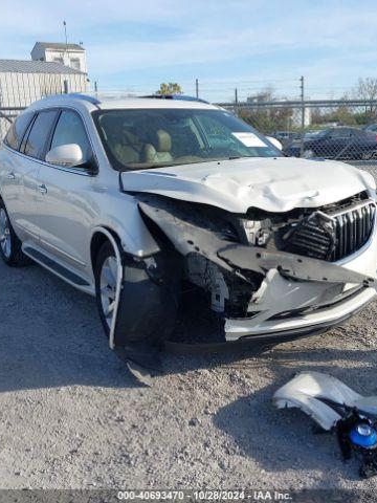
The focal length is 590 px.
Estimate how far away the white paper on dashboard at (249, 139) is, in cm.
561.3
